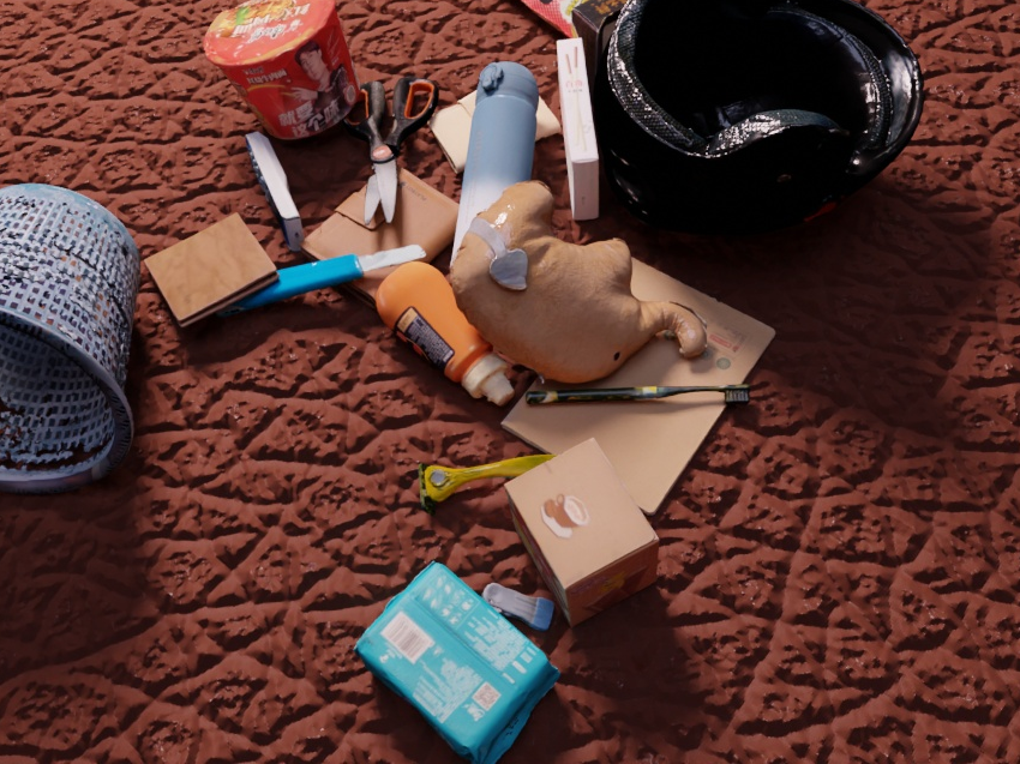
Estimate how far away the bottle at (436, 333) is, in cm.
94.6
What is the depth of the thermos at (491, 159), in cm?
101.7
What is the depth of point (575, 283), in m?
0.88
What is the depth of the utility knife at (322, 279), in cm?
99.0
